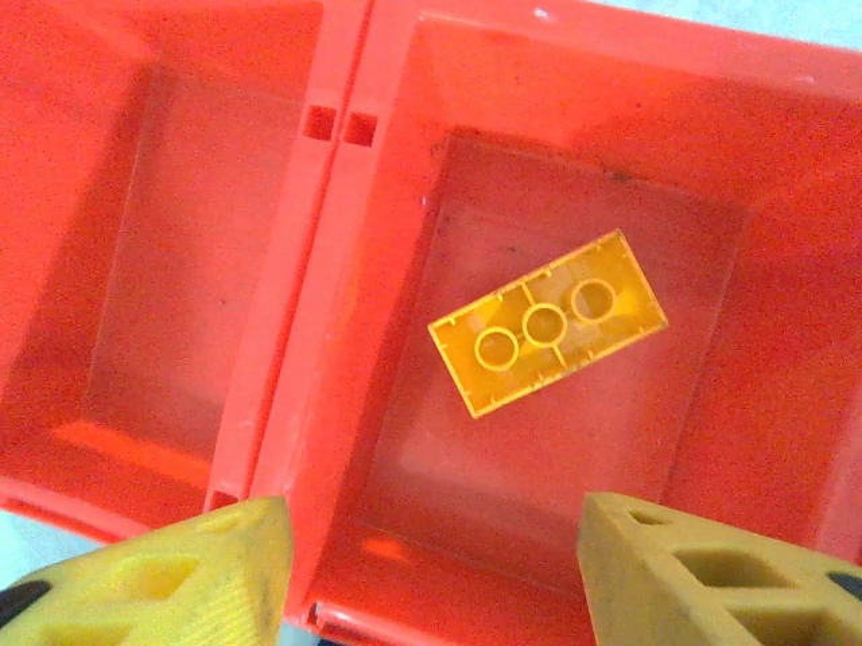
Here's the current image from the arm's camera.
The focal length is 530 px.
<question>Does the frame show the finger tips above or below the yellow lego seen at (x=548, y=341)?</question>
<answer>below</answer>
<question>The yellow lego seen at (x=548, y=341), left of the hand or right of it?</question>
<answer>right</answer>
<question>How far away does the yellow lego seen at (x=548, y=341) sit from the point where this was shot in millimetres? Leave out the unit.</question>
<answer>160</answer>
